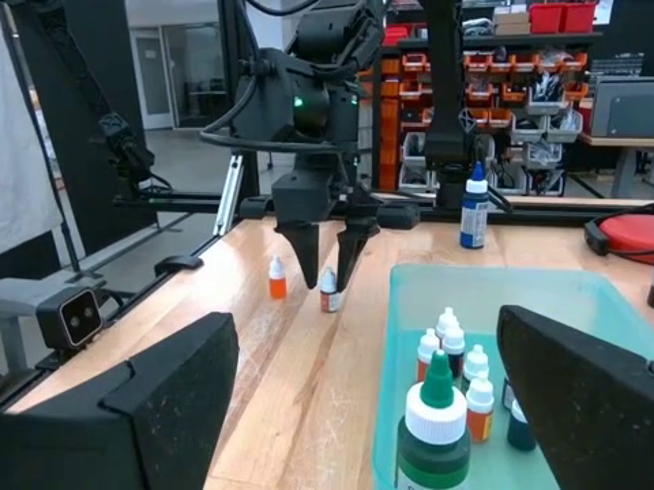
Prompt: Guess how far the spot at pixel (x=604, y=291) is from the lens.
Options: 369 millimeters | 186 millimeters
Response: 369 millimeters

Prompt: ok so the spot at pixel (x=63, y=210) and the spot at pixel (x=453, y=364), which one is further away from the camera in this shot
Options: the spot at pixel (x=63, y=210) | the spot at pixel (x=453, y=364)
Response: the spot at pixel (x=63, y=210)

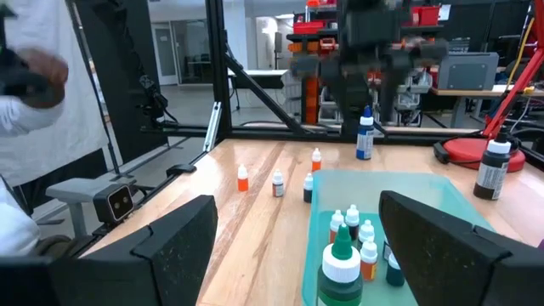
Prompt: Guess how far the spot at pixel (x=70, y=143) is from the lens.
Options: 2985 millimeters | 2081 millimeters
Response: 2081 millimeters

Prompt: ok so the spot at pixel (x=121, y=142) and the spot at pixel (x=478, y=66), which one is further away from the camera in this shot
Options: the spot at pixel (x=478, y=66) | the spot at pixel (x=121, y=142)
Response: the spot at pixel (x=121, y=142)

